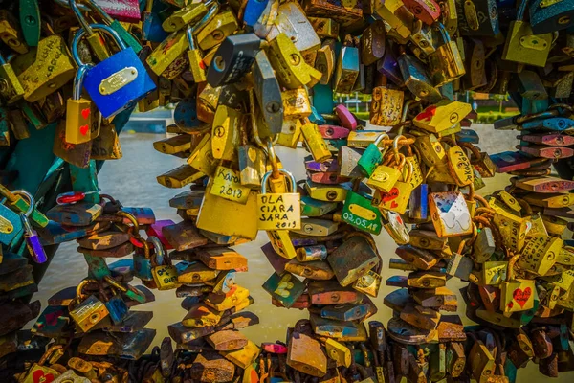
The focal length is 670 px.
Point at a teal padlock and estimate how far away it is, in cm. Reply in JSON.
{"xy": [362, 214], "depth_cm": 63.5}
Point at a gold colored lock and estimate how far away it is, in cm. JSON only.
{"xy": [225, 133], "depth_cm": 52.6}
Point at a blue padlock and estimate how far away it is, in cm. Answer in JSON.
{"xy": [115, 77], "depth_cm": 52.1}
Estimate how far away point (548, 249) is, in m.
0.701
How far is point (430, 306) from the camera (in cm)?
70.8
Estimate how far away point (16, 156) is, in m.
0.666
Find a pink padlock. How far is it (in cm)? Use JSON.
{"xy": [326, 177], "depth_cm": 64.8}
